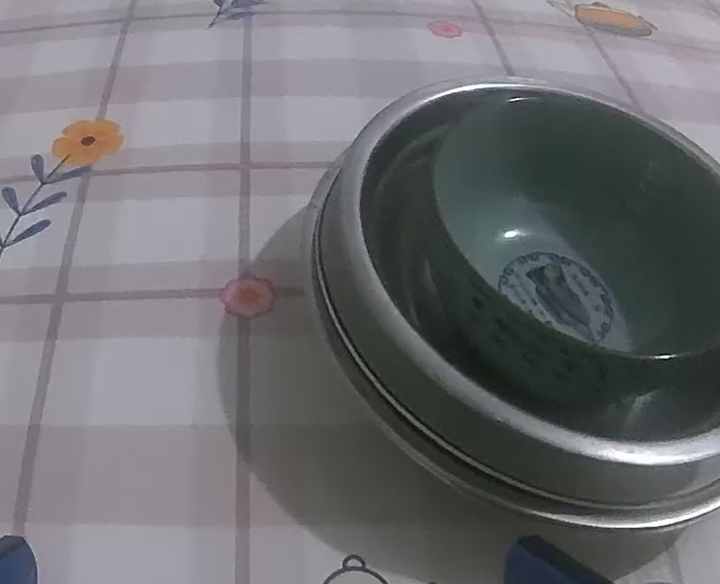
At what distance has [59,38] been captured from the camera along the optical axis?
40.3 cm

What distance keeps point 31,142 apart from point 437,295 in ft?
0.77

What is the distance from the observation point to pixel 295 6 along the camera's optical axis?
43.8cm

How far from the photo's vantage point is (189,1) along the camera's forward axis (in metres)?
0.44

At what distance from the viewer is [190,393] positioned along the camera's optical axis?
0.25 metres

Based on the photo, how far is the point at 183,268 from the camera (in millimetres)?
289

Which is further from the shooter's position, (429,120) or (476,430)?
(429,120)

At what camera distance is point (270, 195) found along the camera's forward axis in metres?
0.32

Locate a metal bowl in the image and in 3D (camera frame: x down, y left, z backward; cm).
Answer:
[362, 286], at (-0.2, -0.1, -21.3)

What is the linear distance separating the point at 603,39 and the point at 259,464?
37.4cm

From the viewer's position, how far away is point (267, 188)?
0.32 metres

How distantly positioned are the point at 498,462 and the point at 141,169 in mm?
217

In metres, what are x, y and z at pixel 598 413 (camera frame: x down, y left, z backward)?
(0.035, -0.072, -0.207)

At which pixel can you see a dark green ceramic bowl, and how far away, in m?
[605,266], 0.284 m

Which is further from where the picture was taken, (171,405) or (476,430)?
(171,405)

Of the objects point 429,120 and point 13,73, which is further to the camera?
point 13,73

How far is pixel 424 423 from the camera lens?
20.5 centimetres

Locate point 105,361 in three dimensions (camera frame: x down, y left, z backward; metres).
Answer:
(0.025, 0.094, -0.257)

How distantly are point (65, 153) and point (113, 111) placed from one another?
0.04m
